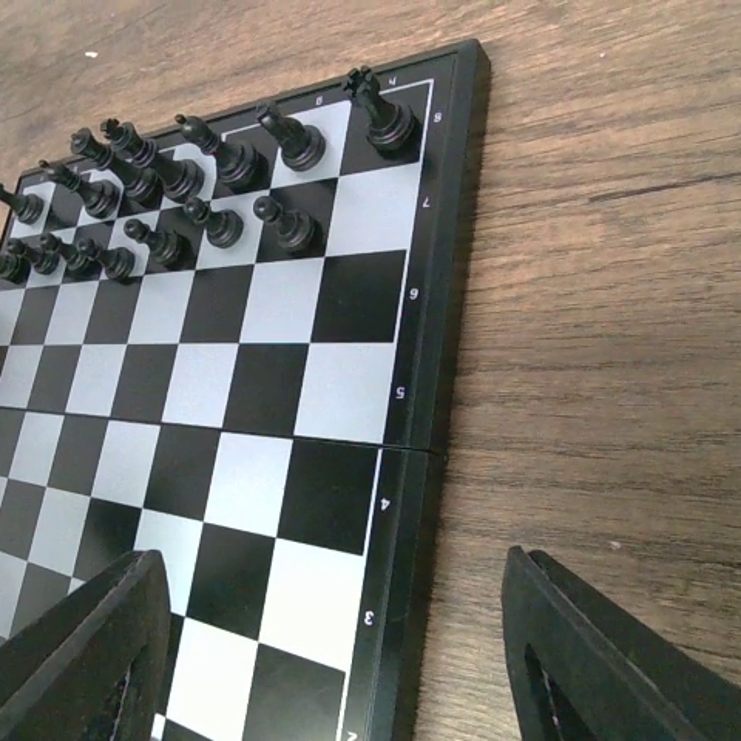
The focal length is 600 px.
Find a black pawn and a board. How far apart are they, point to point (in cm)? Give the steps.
Black pawn: pixel (226, 224), depth ≈ 23.4 cm
Board: pixel (232, 409), depth ≈ 21.5 cm
Offset in the image plane ≈ 7.1 cm
Depth offset = 23.4 - 21.5 = 1.9 cm
Distance = sqrt(offset in the image plane^2 + depth offset^2) = sqrt(7.1^2 + 1.9^2) = 7.3 cm
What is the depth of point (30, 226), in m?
0.333
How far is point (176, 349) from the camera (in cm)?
23.9
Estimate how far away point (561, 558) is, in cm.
16.1
